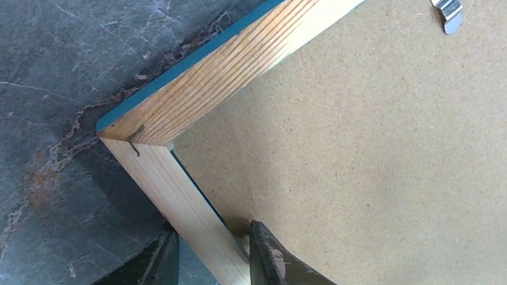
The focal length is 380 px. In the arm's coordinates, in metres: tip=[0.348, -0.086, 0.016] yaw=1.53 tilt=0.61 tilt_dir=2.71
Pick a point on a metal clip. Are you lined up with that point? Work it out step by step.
Metal clip: at (444, 0)
Where the gripper would land if lowered straight down: (213, 230)
Offset right in the picture ~ 0.089 m
Offset up in the picture ~ 0.086 m
Picture right, in the arm's axes = (cos(yaw), sin(yaw)) = (cos(1.53), sin(1.53)) = (0.041, 0.999)
Picture up, in the arm's axes = (-sin(yaw), cos(yaw)) = (-0.999, 0.041)
Move = offset right * picture right + offset up * picture up = 0.089 * (0.041, 0.999) + 0.086 * (-0.999, 0.041) = (-0.082, 0.092) m
Goal = tip + move = (0.348, -0.086) + (-0.082, 0.092) = (0.266, 0.006) m
Length of the move = sqrt((-0.082)**2 + 0.092**2) = 0.123 m
Lined up (within 0.02 m)? 0.123 >= 0.02, so no
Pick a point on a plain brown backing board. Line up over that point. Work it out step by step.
Plain brown backing board: at (395, 147)
Where the gripper would land if lowered straight down: (213, 230)
Offset right in the picture ~ 0.078 m
Offset up in the picture ~ 0.029 m
Picture right, in the arm's axes = (cos(yaw), sin(yaw)) = (cos(1.53), sin(1.53)) = (0.041, 0.999)
Picture up, in the arm's axes = (-sin(yaw), cos(yaw)) = (-0.999, 0.041)
Move = offset right * picture right + offset up * picture up = 0.078 * (0.041, 0.999) + 0.029 * (-0.999, 0.041) = (-0.026, 0.079) m
Goal = tip + move = (0.348, -0.086) + (-0.026, 0.079) = (0.322, -0.007) m
Length of the move = sqrt((-0.026)**2 + 0.079**2) = 0.083 m
Already lined up (within 0.02 m)? 0.083 >= 0.02, so no
